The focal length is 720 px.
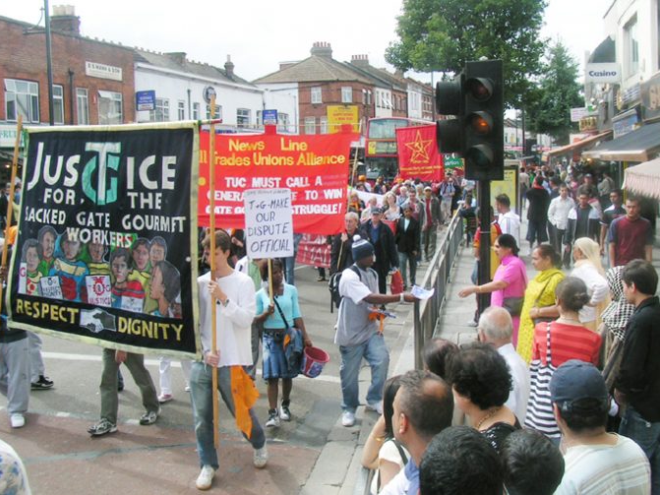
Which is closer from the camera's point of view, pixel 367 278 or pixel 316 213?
pixel 367 278

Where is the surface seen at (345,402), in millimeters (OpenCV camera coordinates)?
(148, 1448, 6796)

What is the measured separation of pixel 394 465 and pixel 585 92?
117 feet

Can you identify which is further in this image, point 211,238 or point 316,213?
point 316,213

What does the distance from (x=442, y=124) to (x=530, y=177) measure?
26967mm

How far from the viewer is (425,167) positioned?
18254 mm

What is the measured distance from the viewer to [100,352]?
30.8 feet

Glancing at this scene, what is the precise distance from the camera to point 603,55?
921 inches

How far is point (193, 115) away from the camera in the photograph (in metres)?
41.8

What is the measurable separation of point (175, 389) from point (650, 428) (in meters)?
5.14

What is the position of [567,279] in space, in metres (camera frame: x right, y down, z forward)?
(1.61, 0.22, 4.92)

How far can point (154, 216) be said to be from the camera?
5471 mm

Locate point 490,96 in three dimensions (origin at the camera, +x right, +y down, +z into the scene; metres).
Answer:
(1.40, -1.32, 6.34)

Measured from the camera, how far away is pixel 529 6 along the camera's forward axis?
45.8 m

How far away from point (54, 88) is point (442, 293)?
89.2 ft

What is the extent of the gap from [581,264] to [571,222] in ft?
27.3

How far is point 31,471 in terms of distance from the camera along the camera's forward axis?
584 centimetres

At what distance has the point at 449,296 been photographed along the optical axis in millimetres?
12865

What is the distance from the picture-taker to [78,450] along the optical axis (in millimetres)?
6300

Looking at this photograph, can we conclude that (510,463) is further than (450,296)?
No

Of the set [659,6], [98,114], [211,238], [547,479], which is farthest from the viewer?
[98,114]

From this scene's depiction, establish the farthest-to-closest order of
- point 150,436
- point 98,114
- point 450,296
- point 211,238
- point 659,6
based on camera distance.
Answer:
point 98,114 > point 659,6 > point 450,296 > point 150,436 > point 211,238

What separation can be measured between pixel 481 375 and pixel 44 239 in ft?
13.7
